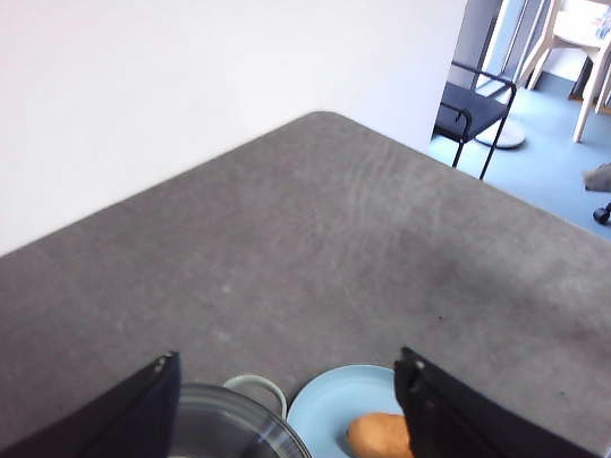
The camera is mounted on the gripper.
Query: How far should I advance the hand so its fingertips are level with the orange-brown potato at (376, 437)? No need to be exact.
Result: 33 cm.
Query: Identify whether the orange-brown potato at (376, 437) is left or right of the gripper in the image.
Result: Right.
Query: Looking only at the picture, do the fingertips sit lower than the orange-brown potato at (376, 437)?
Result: No.
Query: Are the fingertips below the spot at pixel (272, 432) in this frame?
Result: No.
